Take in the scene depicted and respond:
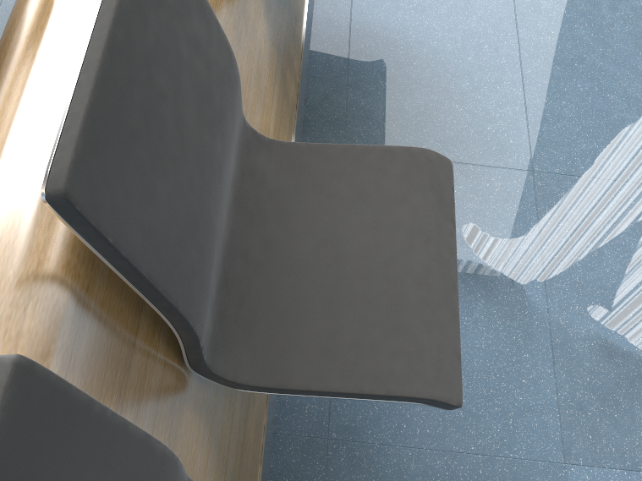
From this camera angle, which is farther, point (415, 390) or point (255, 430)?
point (255, 430)

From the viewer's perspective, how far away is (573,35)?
222 centimetres

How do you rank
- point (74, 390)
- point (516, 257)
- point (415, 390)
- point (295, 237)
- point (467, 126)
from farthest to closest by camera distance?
1. point (467, 126)
2. point (516, 257)
3. point (295, 237)
4. point (415, 390)
5. point (74, 390)

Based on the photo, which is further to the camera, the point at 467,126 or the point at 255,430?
the point at 467,126

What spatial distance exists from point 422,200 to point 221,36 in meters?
0.47

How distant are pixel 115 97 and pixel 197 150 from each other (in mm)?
219

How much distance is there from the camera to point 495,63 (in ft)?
6.99

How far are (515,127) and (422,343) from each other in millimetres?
987

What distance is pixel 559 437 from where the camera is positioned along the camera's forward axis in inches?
63.5

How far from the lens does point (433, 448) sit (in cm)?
157

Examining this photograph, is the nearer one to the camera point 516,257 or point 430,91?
point 516,257

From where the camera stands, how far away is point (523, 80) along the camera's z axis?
2.11m

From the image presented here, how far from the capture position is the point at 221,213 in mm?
1166

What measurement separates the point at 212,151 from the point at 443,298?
1.55 feet

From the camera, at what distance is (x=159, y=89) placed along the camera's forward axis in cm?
96

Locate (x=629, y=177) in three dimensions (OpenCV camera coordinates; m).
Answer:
(0.55, -0.11, 1.37)

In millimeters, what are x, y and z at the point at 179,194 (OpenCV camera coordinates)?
(-188, -61, 989)

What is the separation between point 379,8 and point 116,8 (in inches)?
56.9

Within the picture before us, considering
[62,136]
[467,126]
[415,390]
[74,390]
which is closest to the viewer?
[74,390]

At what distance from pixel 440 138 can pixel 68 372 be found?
1.35m

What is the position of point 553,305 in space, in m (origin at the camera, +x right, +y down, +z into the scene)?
(0.54, 0.15, 1.77)

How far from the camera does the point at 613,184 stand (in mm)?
1401

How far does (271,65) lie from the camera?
1712 millimetres
